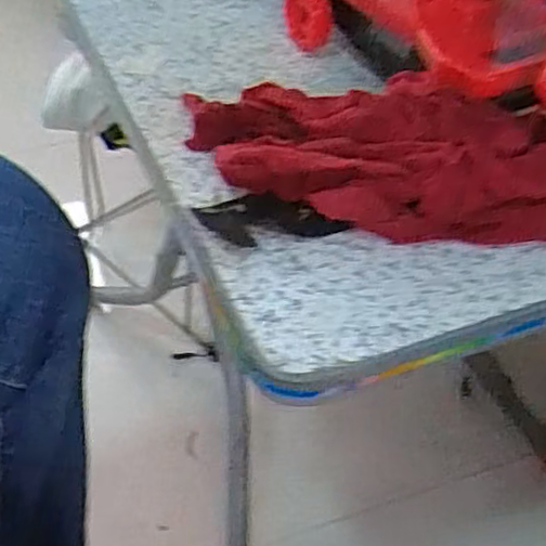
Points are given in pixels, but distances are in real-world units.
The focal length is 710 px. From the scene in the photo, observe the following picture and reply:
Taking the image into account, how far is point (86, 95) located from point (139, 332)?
0.283 meters

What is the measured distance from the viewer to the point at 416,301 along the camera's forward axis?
0.301 metres

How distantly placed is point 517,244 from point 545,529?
46.0 cm

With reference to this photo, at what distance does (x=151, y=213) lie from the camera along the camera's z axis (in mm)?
1006

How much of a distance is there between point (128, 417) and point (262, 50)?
0.470 metres

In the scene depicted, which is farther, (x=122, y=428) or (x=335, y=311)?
(x=122, y=428)

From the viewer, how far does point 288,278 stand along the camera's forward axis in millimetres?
308

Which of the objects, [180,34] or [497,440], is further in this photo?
[497,440]

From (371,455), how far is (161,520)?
222 mm

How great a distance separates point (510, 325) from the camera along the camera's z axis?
0.984 ft

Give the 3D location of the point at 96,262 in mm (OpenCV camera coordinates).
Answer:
(-249, -15, 993)

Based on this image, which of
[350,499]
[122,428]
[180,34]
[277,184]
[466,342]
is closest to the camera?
[466,342]

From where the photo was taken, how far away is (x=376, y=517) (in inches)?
26.99

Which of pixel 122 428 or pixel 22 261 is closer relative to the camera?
pixel 22 261

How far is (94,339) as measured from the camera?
858 millimetres

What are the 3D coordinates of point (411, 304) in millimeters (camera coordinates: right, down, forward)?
(57, 14, 300)

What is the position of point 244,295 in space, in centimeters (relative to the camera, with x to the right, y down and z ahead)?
(-1.2, 0.9, 29.7)

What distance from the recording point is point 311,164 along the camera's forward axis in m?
0.315

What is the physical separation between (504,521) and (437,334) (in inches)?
18.83

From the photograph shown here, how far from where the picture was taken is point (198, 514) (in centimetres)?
68.1

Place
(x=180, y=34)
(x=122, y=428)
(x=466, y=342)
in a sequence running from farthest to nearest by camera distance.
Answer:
(x=122, y=428)
(x=180, y=34)
(x=466, y=342)

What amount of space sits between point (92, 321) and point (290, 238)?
59.5 cm

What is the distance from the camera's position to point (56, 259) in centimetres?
33.3
